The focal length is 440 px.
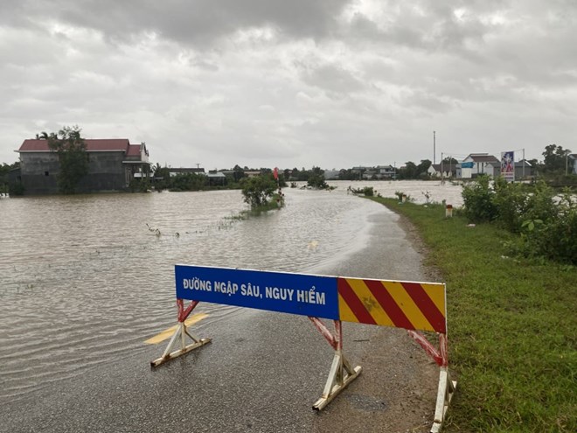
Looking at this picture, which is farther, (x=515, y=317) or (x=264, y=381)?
(x=515, y=317)

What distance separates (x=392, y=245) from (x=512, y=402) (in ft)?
33.4

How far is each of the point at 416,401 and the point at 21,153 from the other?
86441mm

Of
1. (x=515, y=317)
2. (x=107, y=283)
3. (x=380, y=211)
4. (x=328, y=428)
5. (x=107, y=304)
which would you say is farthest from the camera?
(x=380, y=211)

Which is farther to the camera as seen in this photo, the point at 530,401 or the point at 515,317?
the point at 515,317

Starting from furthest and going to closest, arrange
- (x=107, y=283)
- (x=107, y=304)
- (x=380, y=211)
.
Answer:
1. (x=380, y=211)
2. (x=107, y=283)
3. (x=107, y=304)

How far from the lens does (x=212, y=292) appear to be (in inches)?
194

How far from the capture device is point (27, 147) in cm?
7662

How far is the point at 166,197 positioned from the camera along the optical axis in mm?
63781

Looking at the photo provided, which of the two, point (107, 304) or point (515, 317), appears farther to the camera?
point (107, 304)

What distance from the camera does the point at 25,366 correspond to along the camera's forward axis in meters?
5.20

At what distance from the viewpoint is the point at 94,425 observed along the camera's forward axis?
3699 millimetres

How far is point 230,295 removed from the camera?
475 centimetres

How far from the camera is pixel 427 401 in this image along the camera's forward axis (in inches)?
155

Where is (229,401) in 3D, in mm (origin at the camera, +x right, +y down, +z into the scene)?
(-537, 1687, 4035)

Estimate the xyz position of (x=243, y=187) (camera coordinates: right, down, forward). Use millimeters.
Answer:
(-3371, -2160, 33188)

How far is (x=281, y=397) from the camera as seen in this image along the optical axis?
408 centimetres

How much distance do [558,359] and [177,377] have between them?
3.82 m

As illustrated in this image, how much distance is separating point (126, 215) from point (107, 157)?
53.2 meters

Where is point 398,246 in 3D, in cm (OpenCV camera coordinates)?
(335, 91, 1352)

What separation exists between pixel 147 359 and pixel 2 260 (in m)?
10.4

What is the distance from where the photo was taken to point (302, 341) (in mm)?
5504

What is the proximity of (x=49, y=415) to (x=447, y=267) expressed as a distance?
7.75 metres
